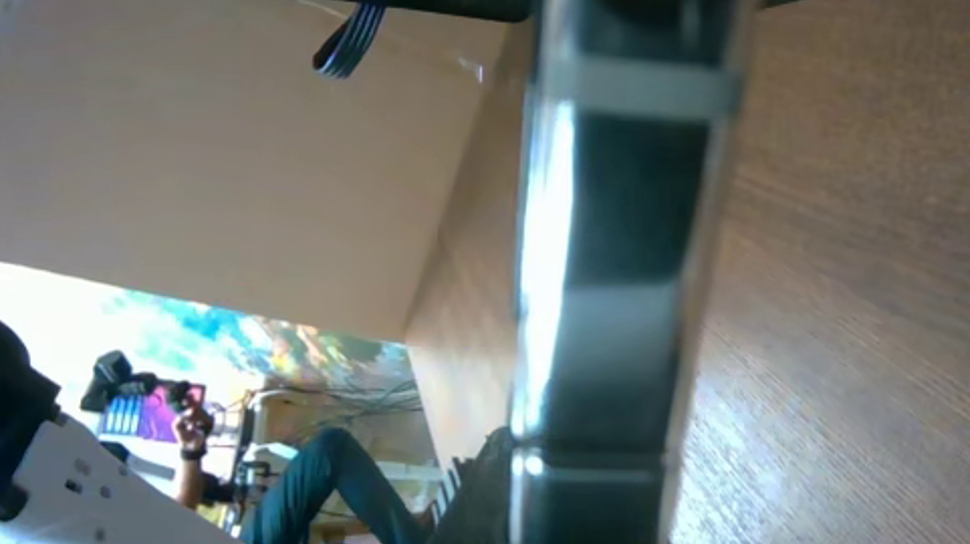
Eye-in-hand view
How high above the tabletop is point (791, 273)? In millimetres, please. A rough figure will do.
0
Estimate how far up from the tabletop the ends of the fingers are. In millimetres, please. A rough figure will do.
199
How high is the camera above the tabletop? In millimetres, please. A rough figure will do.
249
